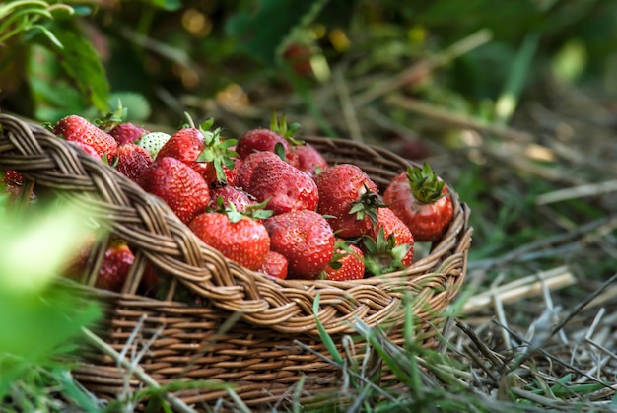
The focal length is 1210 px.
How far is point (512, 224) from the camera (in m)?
0.908
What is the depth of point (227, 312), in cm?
49.9
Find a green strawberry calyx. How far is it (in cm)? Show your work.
Pixel: (217, 150)
Opposite edges: (207, 119), (226, 181)
Apparent size = √((226 − 207)² + (181 − 119)²) = 65 px
Physical size ≈ 3.0 cm
Depth = focal length × physical size / apparent size = 1210 × 3.0 / 65 = 55.8 cm
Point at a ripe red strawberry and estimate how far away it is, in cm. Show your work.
Pixel: (234, 237)
Opposite edges: (193, 218), (267, 252)
Apparent size = √((267 − 193)² + (252 − 218)²) = 81 px
Physical size ≈ 3.5 cm
Depth = focal length × physical size / apparent size = 1210 × 3.5 / 81 = 52.3 cm
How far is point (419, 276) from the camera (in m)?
0.553
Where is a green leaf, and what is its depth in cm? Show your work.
Pixel: (83, 65)
Opposite edges: (61, 27), (107, 111)
Apparent size = √((107 − 61)² + (111 − 27)²) = 96 px
Physical size ≈ 5.7 cm
Depth = focal length × physical size / apparent size = 1210 × 5.7 / 96 = 71.8 cm
